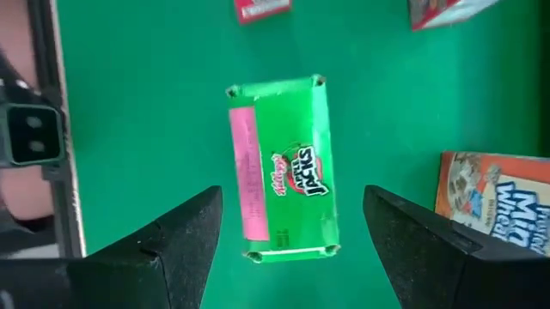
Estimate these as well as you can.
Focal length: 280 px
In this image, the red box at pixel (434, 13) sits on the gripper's right.
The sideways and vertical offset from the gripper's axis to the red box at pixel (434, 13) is 11 centimetres right and 8 centimetres up.
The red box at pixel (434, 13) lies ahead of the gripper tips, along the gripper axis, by 13 centimetres.
